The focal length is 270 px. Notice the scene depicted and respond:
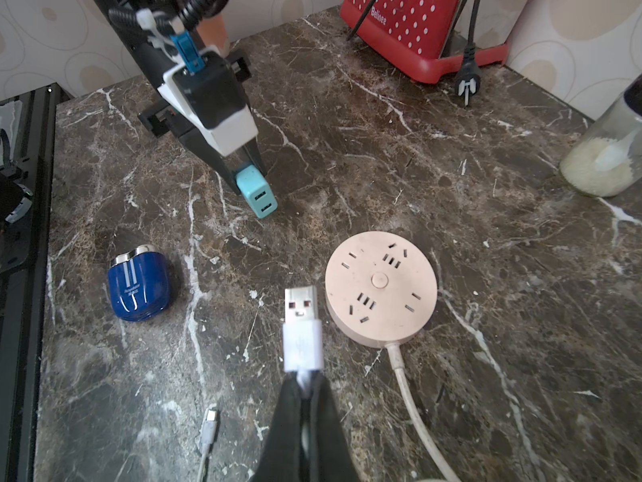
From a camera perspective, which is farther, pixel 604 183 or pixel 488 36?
pixel 488 36

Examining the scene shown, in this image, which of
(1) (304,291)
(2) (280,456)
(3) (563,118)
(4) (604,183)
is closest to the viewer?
(2) (280,456)

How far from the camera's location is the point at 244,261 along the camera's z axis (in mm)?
300

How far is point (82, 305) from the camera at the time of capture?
11.09 inches

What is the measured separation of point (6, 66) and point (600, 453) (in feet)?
3.054

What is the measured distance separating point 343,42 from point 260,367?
21.28 inches

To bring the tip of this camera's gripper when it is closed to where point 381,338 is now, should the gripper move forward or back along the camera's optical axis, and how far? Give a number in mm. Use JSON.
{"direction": "forward", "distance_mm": 133}

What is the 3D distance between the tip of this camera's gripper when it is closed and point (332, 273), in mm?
164

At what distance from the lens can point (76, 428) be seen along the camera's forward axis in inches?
8.96

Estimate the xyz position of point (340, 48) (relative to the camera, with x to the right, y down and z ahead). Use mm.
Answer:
(34, -334, 503)

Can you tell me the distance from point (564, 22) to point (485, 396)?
1.600ft

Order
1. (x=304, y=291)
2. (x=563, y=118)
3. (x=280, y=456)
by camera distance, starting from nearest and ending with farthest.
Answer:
(x=280, y=456) < (x=304, y=291) < (x=563, y=118)

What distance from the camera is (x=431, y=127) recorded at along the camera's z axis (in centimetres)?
39.0

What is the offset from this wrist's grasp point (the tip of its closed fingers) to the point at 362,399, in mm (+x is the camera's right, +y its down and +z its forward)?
(40, 75, 138)

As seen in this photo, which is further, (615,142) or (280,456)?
(615,142)

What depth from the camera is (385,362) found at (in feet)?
0.810

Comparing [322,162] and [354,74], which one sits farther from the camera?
[354,74]

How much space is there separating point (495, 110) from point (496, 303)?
0.910 feet

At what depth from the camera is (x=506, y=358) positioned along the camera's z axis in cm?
24.6

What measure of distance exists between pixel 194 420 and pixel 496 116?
500mm

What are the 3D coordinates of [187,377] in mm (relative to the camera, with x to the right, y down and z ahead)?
(-125, 119, 245)

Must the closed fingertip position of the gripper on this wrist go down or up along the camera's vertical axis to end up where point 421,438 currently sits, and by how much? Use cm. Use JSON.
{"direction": "down", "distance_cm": 9.6}

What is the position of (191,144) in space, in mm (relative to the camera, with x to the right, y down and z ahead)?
(-114, -78, 227)

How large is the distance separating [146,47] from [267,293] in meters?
0.221

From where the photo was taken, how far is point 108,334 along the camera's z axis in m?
0.265

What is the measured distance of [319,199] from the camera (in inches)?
13.27

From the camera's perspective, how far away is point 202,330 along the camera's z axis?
265 millimetres
